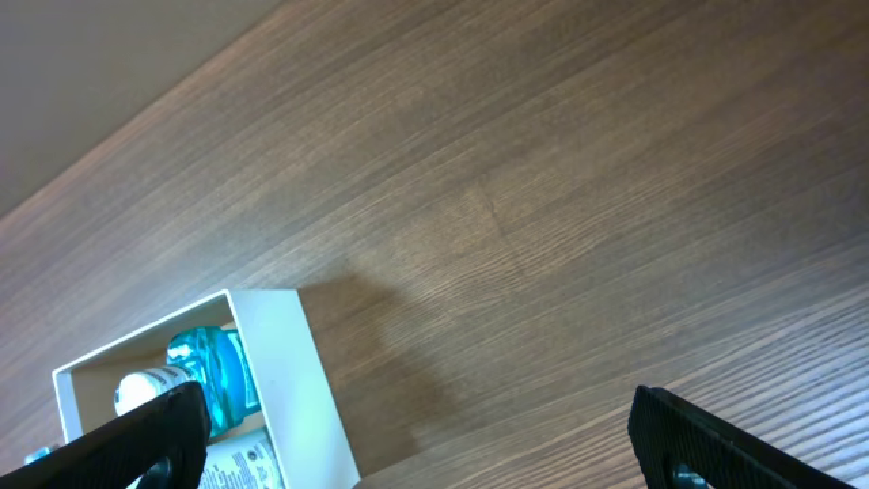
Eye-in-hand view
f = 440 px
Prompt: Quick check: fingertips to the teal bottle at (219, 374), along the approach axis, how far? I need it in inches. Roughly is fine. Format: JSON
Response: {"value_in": 7}

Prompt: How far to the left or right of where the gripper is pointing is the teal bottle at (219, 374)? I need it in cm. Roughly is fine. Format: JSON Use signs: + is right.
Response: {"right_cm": -15}

